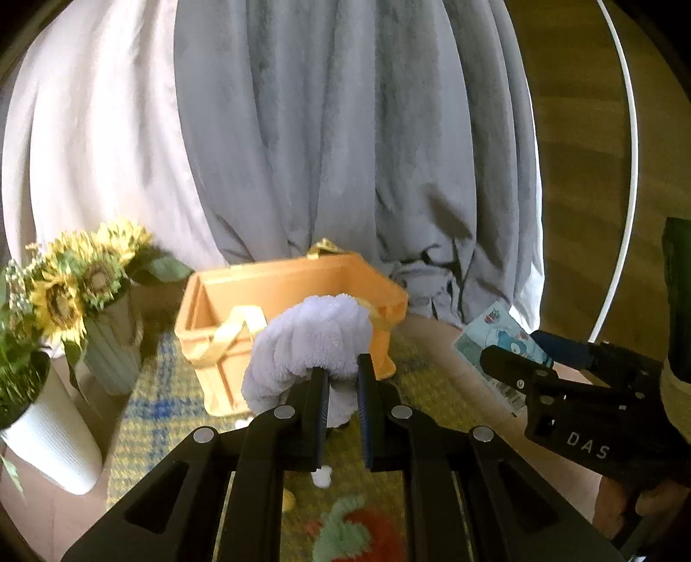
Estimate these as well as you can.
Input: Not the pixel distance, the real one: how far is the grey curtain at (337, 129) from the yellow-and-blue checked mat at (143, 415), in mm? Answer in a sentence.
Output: Going straight from the grey curtain at (337, 129) to the yellow-and-blue checked mat at (143, 415) covers 532mm.
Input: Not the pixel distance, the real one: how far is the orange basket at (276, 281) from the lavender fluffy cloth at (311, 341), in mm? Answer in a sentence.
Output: Going straight from the orange basket at (276, 281) to the lavender fluffy cloth at (311, 341) covers 338mm.
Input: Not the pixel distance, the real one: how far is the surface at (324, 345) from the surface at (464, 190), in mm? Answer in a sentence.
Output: Going straight from the surface at (324, 345) to the surface at (464, 190) covers 439mm.
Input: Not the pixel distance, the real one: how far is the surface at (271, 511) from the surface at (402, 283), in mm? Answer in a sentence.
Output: Going straight from the surface at (271, 511) to the surface at (402, 283) covers 556mm.
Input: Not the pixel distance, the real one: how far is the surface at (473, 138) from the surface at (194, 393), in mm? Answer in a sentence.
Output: Going straight from the surface at (473, 138) to the surface at (194, 393) covers 639mm.
